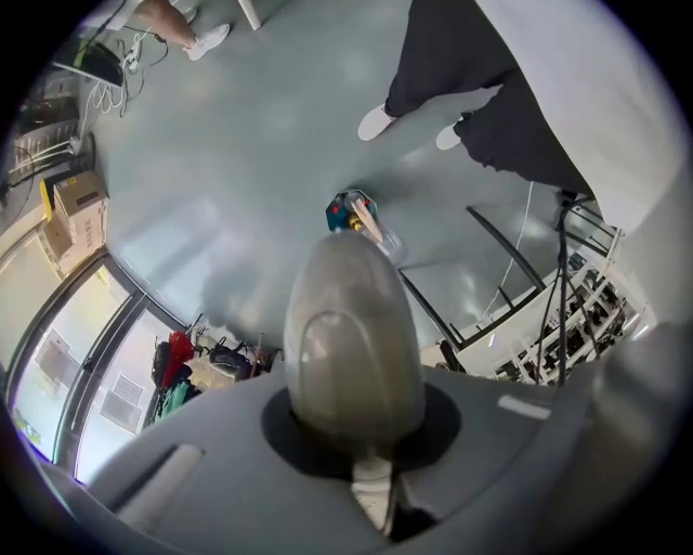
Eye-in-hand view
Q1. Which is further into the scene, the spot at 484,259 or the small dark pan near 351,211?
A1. the spot at 484,259

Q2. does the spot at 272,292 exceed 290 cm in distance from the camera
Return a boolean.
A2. false

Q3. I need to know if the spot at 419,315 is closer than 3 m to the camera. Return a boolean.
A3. true

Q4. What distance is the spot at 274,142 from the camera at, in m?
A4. approx. 0.623 m

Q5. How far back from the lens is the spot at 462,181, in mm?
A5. approx. 772 mm

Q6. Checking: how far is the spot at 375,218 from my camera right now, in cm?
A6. approx. 65.6 cm

